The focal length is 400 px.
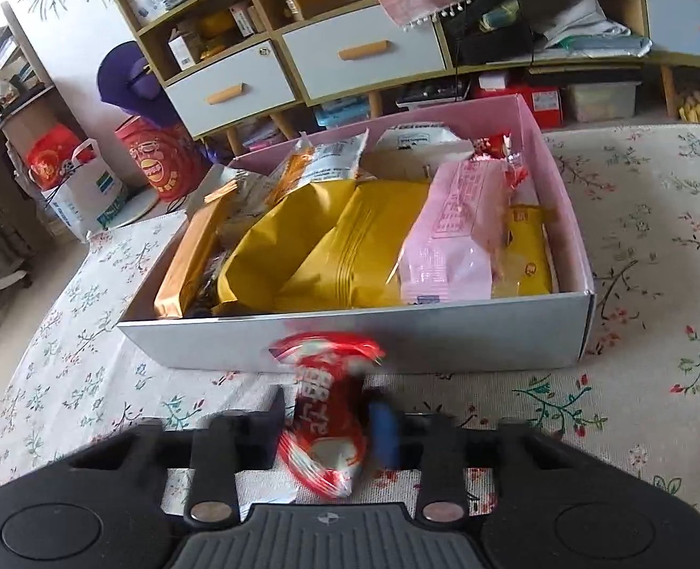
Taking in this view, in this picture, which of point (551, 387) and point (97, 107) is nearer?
point (551, 387)

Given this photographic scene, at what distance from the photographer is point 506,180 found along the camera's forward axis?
189mm

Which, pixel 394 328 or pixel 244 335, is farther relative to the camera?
pixel 244 335

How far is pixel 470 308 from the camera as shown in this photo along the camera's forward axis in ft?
0.446

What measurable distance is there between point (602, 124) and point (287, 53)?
0.844m

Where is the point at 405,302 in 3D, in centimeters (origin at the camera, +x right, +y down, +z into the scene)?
(2.3, 0.7, 16.5)

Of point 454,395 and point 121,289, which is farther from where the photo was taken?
point 121,289

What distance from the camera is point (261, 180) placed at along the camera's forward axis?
0.284m

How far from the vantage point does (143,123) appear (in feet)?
3.711

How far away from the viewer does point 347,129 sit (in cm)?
30.0

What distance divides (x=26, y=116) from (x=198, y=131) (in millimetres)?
1036

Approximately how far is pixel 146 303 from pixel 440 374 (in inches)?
7.40

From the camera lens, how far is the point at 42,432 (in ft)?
0.788

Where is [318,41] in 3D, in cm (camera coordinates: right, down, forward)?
(-7.1, -60.0, 84.4)

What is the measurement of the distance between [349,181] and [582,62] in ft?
2.937

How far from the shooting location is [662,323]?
0.485 ft

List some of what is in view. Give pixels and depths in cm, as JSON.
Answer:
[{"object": "open box", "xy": [435, 346], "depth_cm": 15.6}, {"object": "red-and-white snack packet", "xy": [323, 394], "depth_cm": 12.6}]

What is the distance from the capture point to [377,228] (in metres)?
0.191
